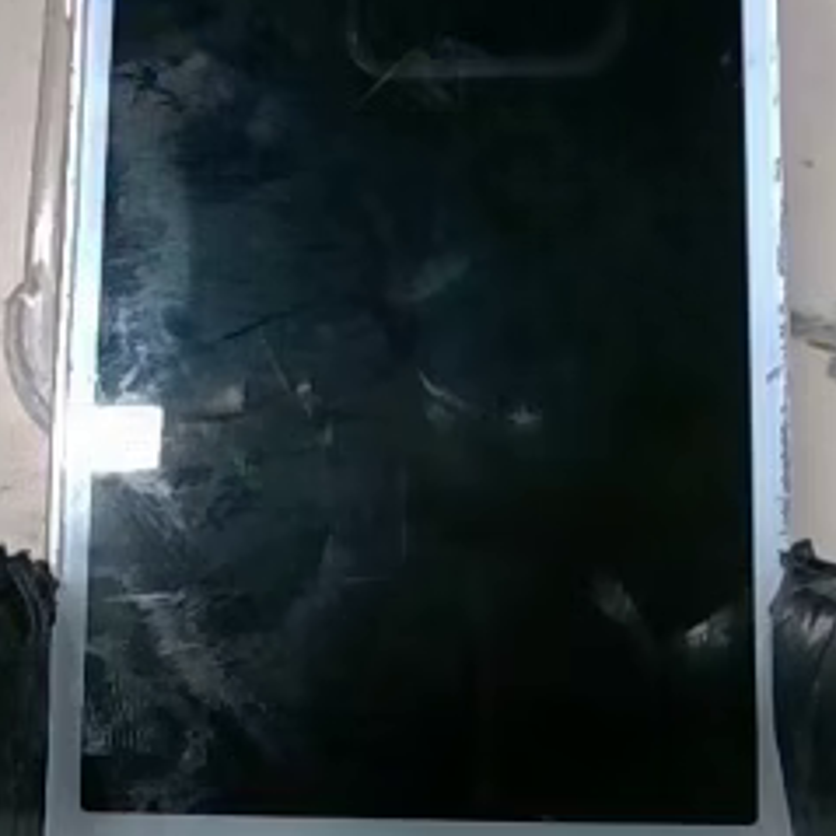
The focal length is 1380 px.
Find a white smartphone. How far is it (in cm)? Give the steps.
Position in the image: (418, 508)
Edges: (57, 355), (778, 355)
Apparent size = 778 − 57 = 721 px
True size ≈ 5.4 cm
Distance from the camera = focal length × true size ÷ apparent size = 1380 × 5.4 ÷ 721 = 10.3 cm
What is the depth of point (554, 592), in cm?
10.1
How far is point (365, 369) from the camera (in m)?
0.10
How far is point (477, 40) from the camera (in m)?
0.11
